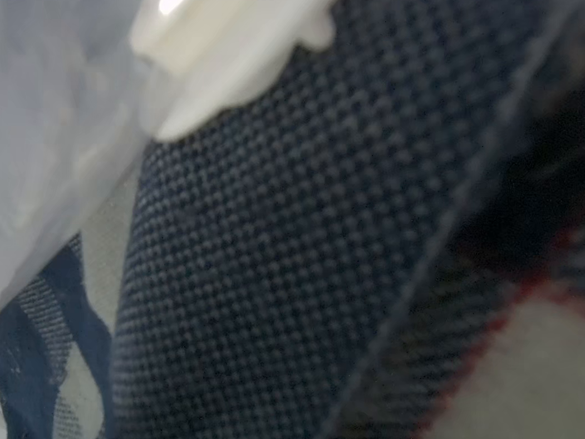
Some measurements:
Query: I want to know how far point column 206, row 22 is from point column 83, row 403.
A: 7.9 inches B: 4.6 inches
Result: B: 4.6 inches
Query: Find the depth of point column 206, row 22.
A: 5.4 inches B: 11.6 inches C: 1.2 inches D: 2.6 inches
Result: D: 2.6 inches
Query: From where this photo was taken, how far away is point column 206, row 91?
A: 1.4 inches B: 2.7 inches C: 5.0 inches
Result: B: 2.7 inches
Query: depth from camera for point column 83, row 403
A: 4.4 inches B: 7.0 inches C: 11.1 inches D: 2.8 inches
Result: A: 4.4 inches
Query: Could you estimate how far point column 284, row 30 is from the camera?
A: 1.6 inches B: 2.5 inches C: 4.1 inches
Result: B: 2.5 inches
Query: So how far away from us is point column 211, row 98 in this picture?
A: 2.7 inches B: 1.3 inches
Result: A: 2.7 inches
